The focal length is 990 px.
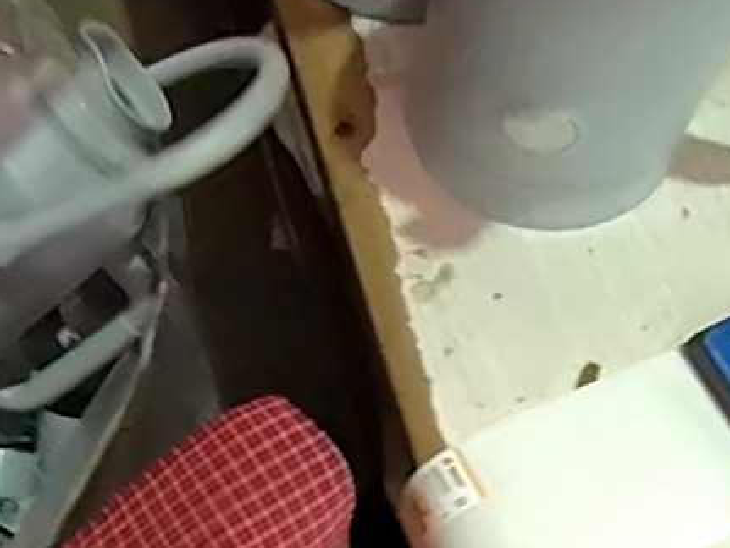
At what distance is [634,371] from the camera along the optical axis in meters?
0.588

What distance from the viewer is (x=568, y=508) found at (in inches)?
21.37

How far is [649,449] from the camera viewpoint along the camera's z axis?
1.846 ft

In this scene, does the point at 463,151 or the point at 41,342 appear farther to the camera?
the point at 41,342

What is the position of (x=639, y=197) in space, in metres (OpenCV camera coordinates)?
(0.170, -0.047, 0.645)

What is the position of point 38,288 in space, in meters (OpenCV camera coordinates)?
(-0.226, 0.009, 0.668)

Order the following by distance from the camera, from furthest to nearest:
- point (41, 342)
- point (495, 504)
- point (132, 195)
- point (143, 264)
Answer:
1. point (41, 342)
2. point (143, 264)
3. point (132, 195)
4. point (495, 504)

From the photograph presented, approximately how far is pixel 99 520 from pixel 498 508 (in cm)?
21.7

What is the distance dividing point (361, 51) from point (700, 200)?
24.1 centimetres

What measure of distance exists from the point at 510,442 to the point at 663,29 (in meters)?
0.227

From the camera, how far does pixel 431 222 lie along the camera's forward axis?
63.4cm

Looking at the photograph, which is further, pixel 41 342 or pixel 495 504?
pixel 41 342

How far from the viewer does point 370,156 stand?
2.146 feet

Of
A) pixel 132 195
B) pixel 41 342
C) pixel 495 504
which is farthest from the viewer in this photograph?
pixel 41 342

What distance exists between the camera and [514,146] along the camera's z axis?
586 millimetres

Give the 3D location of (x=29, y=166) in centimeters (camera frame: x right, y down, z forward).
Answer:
(-21.0, -6.8, 60.9)

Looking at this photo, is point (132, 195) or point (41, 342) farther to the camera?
point (41, 342)

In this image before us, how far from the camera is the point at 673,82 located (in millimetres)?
549

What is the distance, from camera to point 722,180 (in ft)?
2.158

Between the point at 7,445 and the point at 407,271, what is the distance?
49.2cm

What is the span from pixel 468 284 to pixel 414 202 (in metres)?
0.066

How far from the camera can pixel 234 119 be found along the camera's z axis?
0.614 metres

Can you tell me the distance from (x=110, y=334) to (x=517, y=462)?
0.357m
